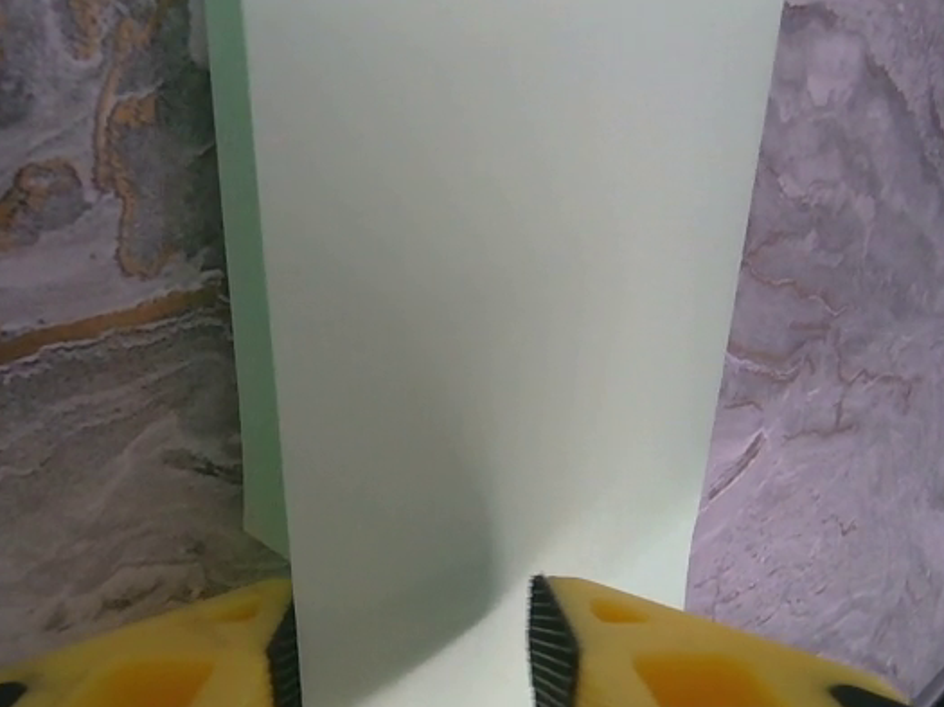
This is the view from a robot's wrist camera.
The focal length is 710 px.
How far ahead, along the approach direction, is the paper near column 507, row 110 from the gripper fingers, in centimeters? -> Something like 2.9 centimeters.
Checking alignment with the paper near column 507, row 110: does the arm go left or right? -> Right, no doubt.
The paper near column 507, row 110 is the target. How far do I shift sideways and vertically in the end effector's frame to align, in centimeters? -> Move the gripper 1.1 centimeters right and 6.0 centimeters up.
